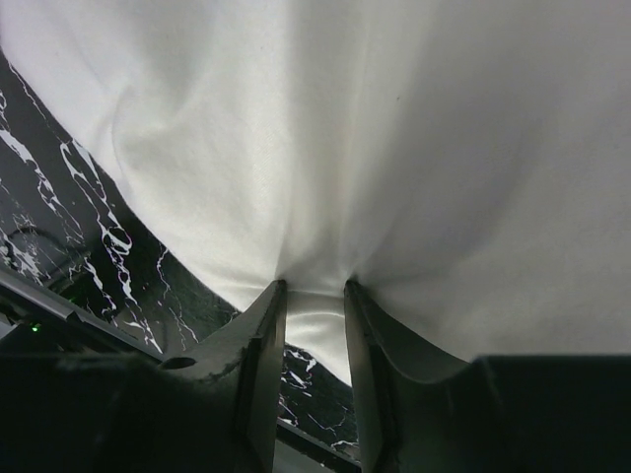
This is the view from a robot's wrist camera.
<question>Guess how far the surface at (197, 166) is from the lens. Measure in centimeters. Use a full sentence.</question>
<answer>The estimated depth of the surface at (197, 166) from the camera is 13.7 cm.</answer>
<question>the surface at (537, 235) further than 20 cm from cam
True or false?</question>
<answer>false</answer>
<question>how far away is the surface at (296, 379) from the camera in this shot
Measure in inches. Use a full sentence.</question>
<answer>From the viewpoint of this photo, the surface at (296, 379) is 10.0 in away.</answer>
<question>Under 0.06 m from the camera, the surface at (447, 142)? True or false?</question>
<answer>false</answer>
